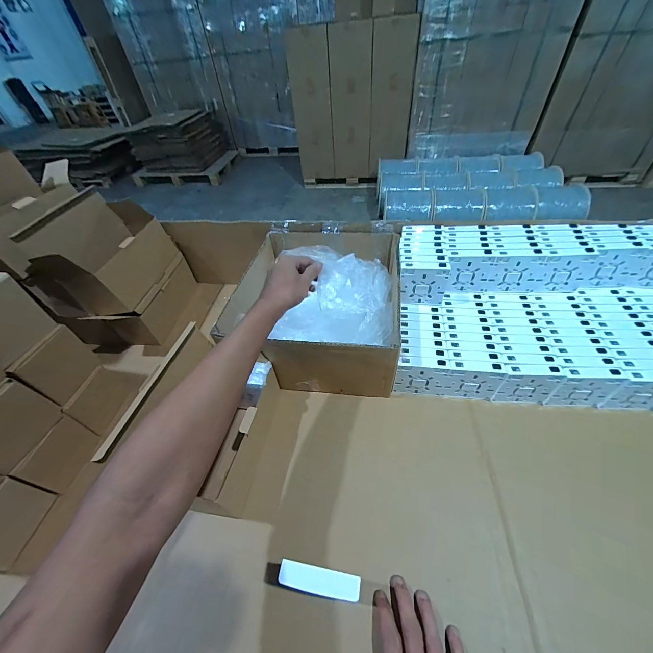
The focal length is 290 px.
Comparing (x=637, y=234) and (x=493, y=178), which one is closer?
(x=637, y=234)

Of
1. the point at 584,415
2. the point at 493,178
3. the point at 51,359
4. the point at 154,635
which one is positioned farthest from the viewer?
the point at 493,178

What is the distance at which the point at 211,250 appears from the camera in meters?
0.700

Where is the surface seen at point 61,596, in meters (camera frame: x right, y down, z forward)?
(-0.158, 0.161, 0.170)

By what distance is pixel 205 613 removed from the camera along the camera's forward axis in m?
0.346

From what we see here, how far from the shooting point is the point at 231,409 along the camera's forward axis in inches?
12.47

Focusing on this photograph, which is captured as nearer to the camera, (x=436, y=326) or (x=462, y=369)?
(x=462, y=369)

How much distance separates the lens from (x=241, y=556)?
1.256 feet

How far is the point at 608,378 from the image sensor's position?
440mm

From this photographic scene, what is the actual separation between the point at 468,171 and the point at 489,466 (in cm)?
258.3

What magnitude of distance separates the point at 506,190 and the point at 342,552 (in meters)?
2.413

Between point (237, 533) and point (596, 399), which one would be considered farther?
point (596, 399)

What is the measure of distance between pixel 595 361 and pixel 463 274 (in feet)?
0.812

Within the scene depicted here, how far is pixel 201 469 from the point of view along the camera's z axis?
0.275 m

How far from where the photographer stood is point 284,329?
543mm

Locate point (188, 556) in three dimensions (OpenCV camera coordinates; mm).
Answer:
(-185, 308, 383)

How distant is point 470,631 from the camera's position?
1.063 ft

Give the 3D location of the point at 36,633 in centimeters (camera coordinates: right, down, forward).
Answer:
(-15.9, 16.9, 15.7)

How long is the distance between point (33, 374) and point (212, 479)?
0.306m

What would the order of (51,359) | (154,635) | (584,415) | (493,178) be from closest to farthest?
1. (154,635)
2. (51,359)
3. (584,415)
4. (493,178)

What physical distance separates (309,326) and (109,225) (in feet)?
1.615

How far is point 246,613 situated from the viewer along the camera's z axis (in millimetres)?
346

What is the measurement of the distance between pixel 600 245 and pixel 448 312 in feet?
0.948
